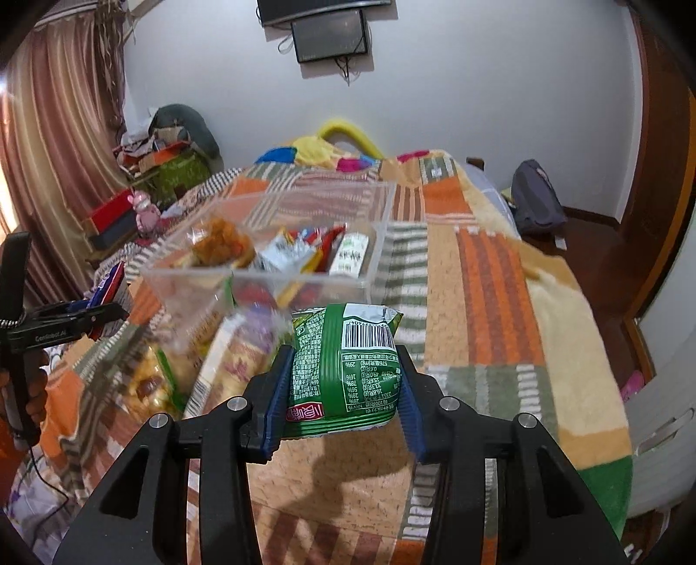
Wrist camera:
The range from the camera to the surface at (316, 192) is 11.6 in.
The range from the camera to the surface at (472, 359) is 6.9 in.
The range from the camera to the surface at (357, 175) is 24.6 in.
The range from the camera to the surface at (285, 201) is 12.2 in.
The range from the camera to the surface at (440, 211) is 19.3 in.
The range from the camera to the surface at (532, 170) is 44.6 in.
